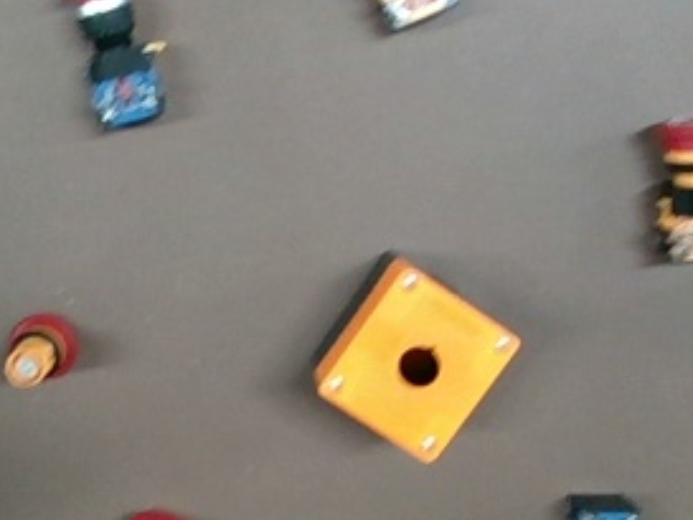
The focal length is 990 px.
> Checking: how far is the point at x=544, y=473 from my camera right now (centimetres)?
Around 58.9 cm.
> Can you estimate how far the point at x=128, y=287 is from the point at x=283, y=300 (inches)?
Around 3.4 in.
